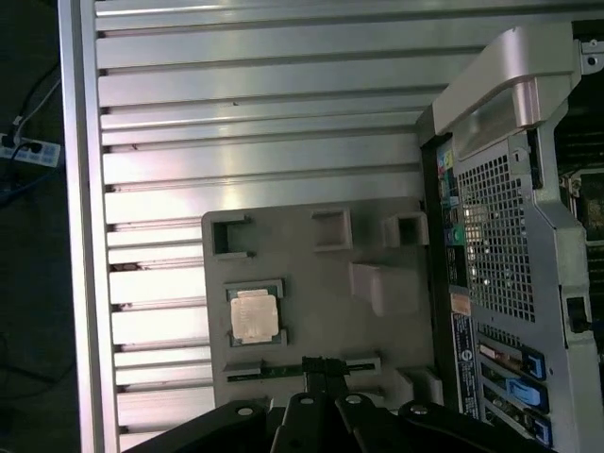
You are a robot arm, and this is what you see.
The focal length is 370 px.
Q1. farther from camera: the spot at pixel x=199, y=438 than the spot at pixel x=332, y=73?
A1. no

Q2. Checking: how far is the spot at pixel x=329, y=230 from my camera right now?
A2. 36.7 centimetres

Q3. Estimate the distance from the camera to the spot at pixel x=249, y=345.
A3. 35.1 centimetres

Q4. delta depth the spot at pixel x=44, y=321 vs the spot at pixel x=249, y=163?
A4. 79.3 centimetres

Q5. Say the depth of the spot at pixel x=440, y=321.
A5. 36.0 centimetres

